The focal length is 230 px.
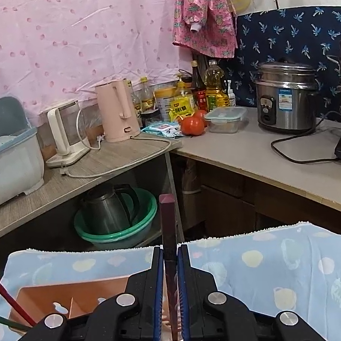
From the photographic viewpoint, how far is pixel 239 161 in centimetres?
64.3

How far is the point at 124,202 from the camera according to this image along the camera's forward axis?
864 mm

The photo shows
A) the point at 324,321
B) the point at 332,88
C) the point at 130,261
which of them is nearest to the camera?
the point at 324,321

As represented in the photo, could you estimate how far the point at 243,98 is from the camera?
1.230m

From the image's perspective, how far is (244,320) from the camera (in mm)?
56

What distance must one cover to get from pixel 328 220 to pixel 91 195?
763mm

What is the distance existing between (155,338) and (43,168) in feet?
2.367

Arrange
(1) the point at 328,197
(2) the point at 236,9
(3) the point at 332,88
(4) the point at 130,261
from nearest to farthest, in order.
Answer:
(4) the point at 130,261 < (1) the point at 328,197 < (3) the point at 332,88 < (2) the point at 236,9

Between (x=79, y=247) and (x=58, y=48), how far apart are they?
33.17 inches

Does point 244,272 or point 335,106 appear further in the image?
point 335,106

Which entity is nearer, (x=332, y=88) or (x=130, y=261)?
(x=130, y=261)

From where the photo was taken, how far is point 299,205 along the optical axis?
0.555 metres

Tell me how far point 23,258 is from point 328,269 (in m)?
0.591

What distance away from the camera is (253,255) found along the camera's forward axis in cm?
33.6

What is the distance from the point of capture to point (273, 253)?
12.95 inches

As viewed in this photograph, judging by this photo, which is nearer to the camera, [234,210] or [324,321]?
[324,321]

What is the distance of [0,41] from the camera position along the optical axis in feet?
1.935

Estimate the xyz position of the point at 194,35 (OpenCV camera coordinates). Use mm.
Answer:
(116, -675, 1010)

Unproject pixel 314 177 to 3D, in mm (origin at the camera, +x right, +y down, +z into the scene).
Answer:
(361, 8, 501)

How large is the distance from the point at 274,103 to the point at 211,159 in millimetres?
324

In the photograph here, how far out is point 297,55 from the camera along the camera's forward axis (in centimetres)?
83.0

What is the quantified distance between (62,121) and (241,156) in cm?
60.8

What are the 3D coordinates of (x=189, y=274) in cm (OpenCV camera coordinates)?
(0.8, 4.2, 8.8)
